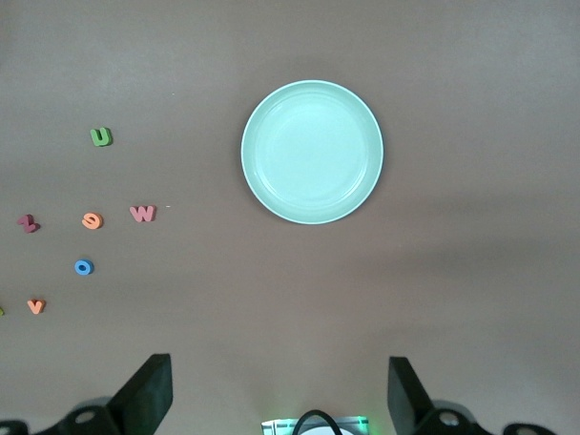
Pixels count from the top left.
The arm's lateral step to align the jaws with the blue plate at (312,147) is 2.1 centimeters to the right.
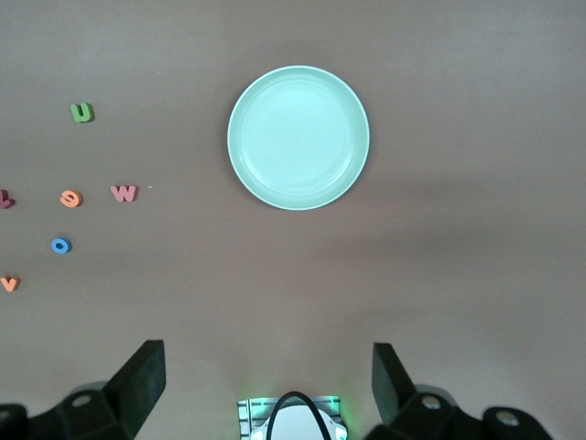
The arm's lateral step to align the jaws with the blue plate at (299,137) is 2.1 centimeters to the right.
